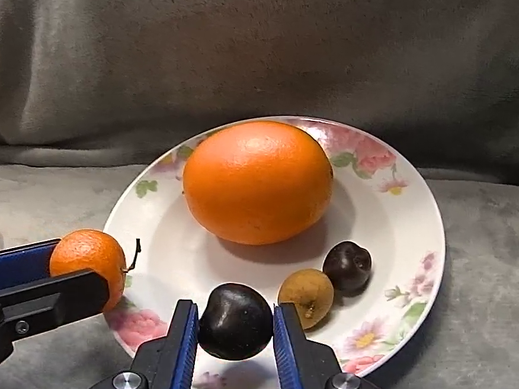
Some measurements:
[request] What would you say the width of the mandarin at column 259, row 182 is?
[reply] 74 millimeters.
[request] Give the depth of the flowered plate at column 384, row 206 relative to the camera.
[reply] 188 millimeters.
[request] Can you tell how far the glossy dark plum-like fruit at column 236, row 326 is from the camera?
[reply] 116 millimeters.
